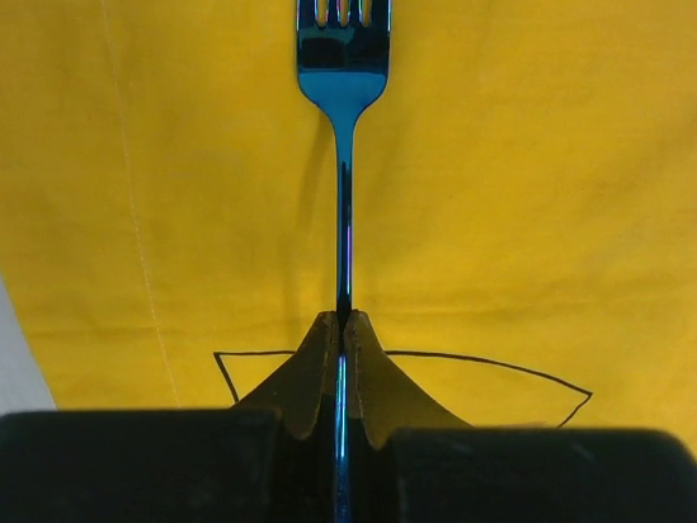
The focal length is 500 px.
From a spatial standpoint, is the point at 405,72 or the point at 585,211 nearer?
the point at 405,72

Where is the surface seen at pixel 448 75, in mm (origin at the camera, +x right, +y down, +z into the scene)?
(27, -51, 135)

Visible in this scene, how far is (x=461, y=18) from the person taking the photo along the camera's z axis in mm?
127

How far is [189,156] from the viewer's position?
0.440 ft

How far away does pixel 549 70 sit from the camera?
139 millimetres

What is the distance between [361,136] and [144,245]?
7.2 cm

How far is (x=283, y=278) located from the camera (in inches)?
6.42

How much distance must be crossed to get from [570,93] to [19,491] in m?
0.156

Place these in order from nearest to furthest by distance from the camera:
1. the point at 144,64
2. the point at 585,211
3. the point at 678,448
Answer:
the point at 678,448, the point at 144,64, the point at 585,211

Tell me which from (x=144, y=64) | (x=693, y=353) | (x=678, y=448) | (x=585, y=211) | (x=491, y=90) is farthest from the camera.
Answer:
(x=693, y=353)

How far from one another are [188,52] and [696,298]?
0.702ft

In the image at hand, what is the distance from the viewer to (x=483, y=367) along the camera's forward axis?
208 millimetres

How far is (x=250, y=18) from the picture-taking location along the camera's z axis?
0.118 meters

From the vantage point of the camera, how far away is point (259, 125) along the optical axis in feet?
0.435

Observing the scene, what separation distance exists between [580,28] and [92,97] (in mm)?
129

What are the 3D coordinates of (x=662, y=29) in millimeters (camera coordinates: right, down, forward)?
(87, -65, 139)

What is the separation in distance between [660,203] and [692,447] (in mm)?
187

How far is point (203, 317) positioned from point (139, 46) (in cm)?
8.6

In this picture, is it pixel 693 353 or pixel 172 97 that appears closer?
pixel 172 97

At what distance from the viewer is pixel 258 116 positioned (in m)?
0.131

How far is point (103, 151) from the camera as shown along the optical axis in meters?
0.129

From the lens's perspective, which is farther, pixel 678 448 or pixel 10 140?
pixel 10 140

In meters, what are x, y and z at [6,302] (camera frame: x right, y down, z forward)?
(-0.106, 0.013, 0.150)
